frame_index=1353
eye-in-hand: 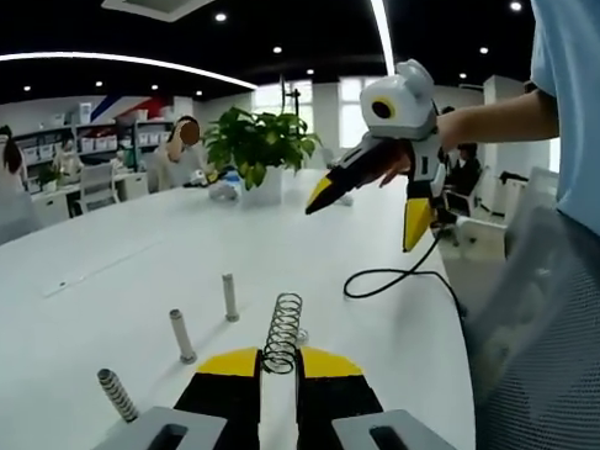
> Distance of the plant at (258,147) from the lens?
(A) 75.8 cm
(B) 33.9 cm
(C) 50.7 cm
(A)
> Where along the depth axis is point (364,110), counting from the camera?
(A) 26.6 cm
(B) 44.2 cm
(A)
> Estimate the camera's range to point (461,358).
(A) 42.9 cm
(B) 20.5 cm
(B)
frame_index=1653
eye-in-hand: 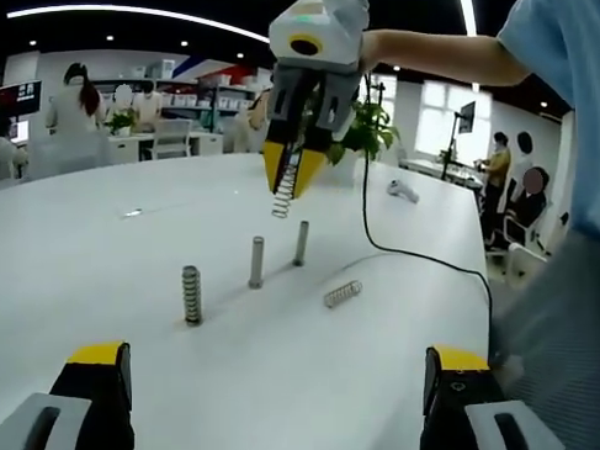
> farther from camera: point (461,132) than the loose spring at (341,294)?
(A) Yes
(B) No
(A)
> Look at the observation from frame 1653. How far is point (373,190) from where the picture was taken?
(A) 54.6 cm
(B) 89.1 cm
(B)
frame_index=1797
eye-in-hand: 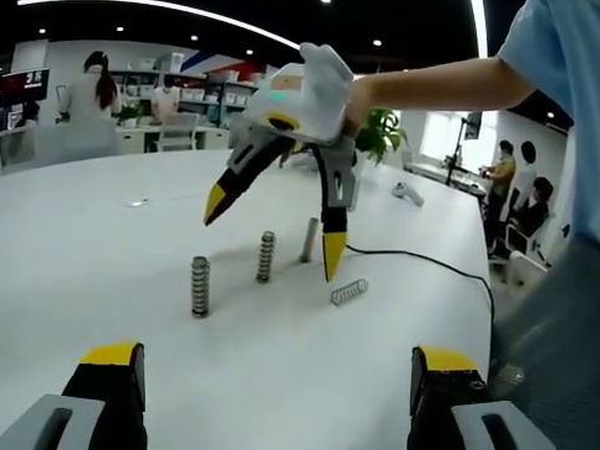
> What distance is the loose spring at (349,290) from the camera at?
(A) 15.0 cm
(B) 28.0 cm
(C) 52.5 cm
(B)
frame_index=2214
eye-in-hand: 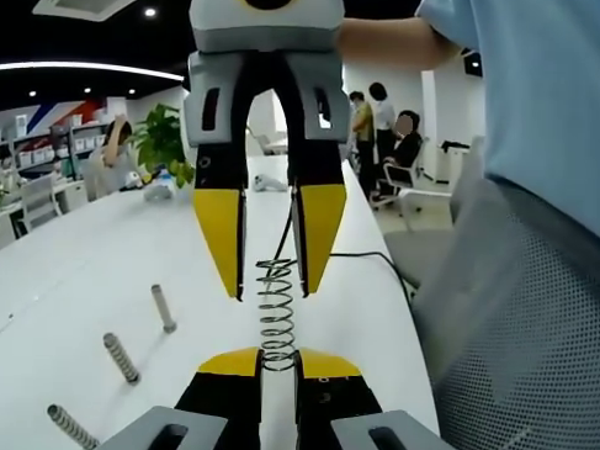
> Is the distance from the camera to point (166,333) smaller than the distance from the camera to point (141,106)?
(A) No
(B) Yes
(B)
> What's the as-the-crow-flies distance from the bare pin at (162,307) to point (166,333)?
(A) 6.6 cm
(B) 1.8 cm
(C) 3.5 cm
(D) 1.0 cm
(C)
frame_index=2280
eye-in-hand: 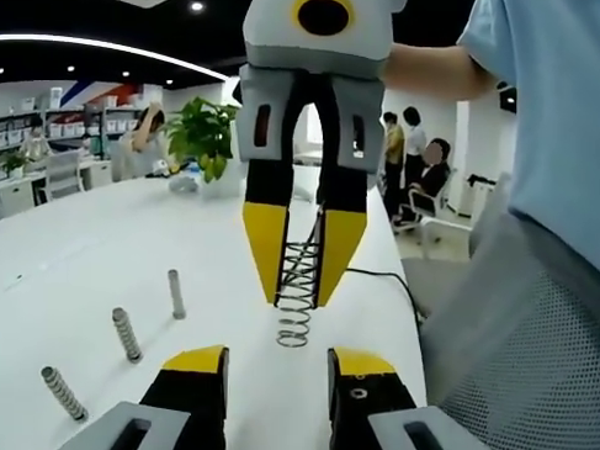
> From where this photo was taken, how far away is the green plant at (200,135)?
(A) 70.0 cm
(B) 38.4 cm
(A)
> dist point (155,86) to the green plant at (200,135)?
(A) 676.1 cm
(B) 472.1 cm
(A)
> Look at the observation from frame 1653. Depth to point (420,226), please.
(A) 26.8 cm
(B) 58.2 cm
(B)
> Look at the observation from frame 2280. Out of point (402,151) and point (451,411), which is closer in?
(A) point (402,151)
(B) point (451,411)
(B)
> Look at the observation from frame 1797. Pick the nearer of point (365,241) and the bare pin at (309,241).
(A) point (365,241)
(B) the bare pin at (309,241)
(B)
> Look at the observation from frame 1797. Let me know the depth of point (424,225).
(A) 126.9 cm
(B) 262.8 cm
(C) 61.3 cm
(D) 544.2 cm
(C)
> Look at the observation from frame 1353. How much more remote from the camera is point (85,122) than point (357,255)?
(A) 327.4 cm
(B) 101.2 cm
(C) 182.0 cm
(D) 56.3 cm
(A)
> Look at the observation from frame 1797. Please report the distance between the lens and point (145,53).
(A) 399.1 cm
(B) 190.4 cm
(A)
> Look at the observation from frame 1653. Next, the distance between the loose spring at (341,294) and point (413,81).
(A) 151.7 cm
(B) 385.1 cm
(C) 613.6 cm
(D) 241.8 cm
(C)
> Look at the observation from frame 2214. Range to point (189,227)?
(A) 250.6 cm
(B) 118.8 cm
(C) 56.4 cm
(C)
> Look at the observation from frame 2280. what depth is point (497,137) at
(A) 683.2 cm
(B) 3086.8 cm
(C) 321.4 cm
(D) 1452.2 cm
(C)
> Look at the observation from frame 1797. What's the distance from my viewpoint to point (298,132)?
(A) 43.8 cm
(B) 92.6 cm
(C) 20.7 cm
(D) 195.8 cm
(C)
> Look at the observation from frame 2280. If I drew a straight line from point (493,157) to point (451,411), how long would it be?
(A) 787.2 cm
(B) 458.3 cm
(B)
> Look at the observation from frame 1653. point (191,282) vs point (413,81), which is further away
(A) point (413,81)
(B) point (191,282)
(A)
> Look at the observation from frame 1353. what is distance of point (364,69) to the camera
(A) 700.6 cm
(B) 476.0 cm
(B)
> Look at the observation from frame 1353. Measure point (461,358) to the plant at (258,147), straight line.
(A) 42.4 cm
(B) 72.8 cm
(B)
